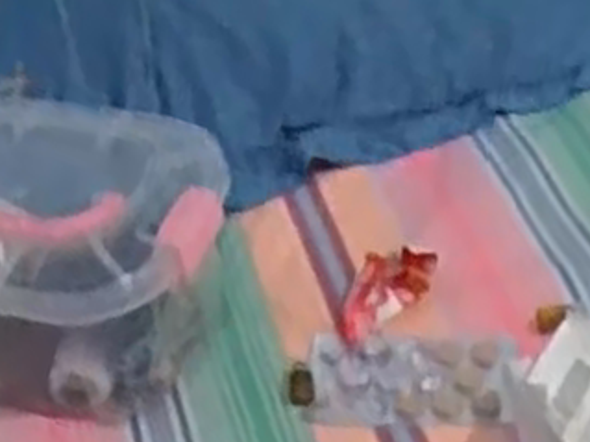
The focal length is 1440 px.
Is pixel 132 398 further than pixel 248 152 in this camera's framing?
No

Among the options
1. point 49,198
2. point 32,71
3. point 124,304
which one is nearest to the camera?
point 124,304

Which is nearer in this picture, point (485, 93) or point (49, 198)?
point (49, 198)

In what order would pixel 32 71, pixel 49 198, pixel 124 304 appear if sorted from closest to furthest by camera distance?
pixel 124 304
pixel 49 198
pixel 32 71

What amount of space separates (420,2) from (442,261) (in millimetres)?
199

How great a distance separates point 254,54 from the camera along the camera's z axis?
921 millimetres

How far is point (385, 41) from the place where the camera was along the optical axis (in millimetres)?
927

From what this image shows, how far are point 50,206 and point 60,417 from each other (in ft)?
0.371

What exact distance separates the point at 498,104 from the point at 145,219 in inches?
11.67

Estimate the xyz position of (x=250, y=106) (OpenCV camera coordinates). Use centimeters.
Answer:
(-2.8, -7.3, 91.6)

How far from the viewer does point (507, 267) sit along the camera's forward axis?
81.5 centimetres

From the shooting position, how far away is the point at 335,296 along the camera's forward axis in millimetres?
814

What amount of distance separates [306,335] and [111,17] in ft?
0.836

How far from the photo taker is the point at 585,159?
88.1 cm

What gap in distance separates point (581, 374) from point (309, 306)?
185 millimetres

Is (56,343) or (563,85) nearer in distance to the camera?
(56,343)

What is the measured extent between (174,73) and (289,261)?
15.3 centimetres

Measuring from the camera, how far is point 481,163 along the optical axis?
89.1 centimetres

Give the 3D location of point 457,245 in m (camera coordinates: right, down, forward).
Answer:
(0.095, 0.014, 0.834)

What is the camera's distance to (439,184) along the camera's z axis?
34.65 inches

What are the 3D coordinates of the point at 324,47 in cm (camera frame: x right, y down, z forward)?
(1.9, -11.2, 92.5)

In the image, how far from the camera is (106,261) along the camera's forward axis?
0.708 m

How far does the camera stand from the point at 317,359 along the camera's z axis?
77.0 centimetres
